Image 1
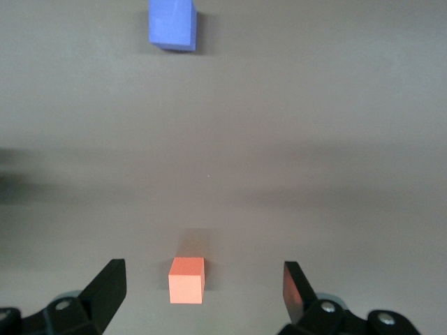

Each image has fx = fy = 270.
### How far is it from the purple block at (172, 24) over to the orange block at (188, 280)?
42.8 cm.

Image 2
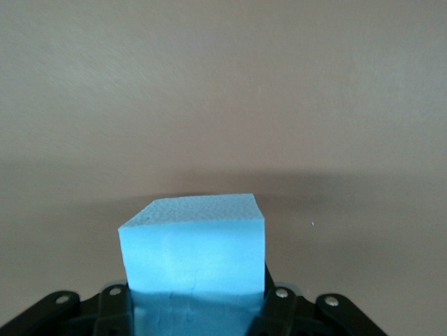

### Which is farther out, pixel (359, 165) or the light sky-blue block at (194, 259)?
Pixel (359, 165).

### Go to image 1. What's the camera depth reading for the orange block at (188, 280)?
50.0 cm.

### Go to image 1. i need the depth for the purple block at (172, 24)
37.7 cm.

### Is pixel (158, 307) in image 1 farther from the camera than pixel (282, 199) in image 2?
Yep.

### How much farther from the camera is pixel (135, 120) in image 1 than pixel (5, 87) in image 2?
29.2 cm.

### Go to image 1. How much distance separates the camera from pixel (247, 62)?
44.5 cm.

